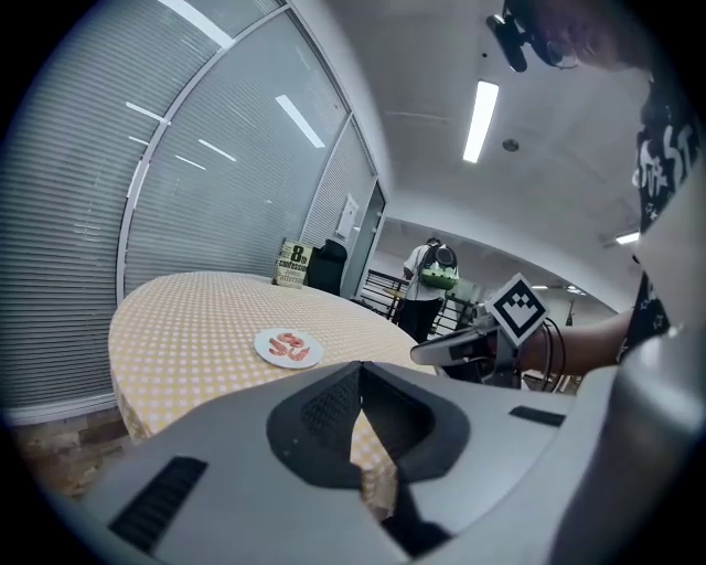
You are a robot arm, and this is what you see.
[request] Is the gap between the camera and the spot at column 488, row 256 smaller than 600 cm?
[reply] yes
[request] What distance is the plate located at column 289, row 350 from the camera at?
[reply] approx. 33.4 cm
[request] Work out how far the spot at column 373, row 319 is from the camera's viewpoint.
[reply] approx. 77.8 cm
[request] Estimate the distance from the camera to the spot at column 412, row 162.
[reply] approx. 297.3 cm
[request] What's the length of the vector from the spot at column 275, row 213 to the spot at column 488, row 256?
[reply] approx. 391.8 cm
[request] Can you tell me whether the spot at column 275, row 213 or the spot at column 201, row 297 is closer to the camera?
[reply] the spot at column 201, row 297
[request] Check which of the spot at column 496, row 370 and the spot at column 344, row 180 is farther from the camera.
[reply] the spot at column 344, row 180
[request] Please compute the straight-line distance between the plate located at column 289, row 350 and the spot at column 373, row 319.
[reply] approx. 50.1 cm
